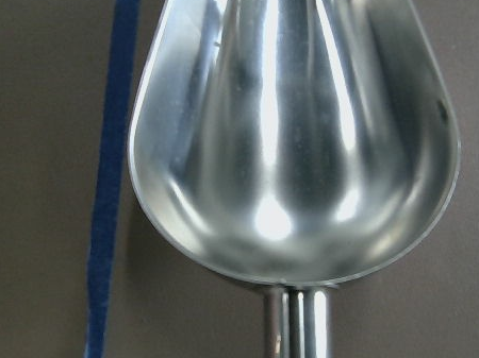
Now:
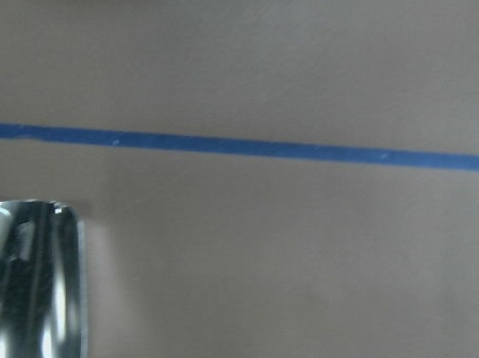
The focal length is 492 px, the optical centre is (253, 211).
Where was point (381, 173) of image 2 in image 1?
out of view
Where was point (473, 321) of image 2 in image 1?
out of view
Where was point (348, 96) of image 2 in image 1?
out of view
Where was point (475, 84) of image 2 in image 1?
out of view
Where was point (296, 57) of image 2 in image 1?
out of view
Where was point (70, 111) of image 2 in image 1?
out of view
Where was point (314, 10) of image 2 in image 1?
out of view
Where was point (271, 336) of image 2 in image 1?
out of view
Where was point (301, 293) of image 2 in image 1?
out of view
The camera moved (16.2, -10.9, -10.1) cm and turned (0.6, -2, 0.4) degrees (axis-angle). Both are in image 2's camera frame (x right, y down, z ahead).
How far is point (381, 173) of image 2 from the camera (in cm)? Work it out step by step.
In image 1: out of view, so can't triangulate
Estimated depth: about 31.4 cm
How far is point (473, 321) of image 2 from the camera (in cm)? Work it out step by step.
In image 1: out of view, so can't triangulate
Estimated depth: about 30.8 cm
